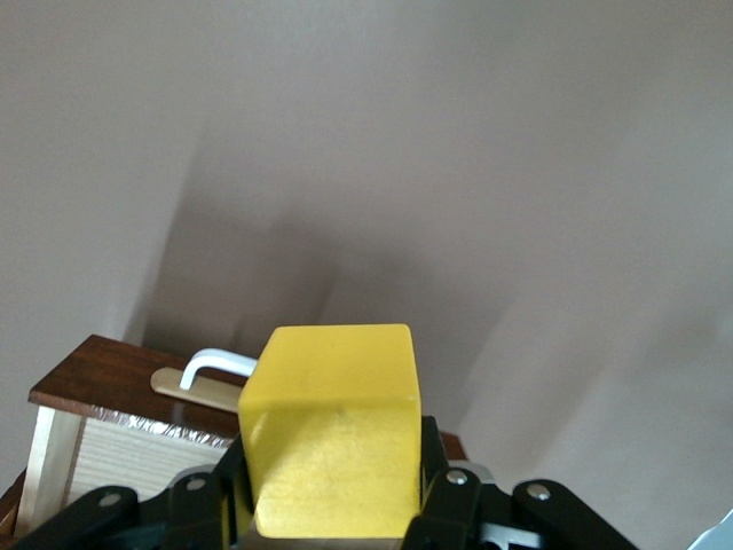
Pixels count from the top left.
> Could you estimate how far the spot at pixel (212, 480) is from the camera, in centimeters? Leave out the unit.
11.6
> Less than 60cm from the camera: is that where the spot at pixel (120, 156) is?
yep
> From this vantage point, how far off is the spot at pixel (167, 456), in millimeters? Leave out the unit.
365
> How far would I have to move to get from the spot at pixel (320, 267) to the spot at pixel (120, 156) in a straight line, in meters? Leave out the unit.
0.206
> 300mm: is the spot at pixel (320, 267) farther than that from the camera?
yep
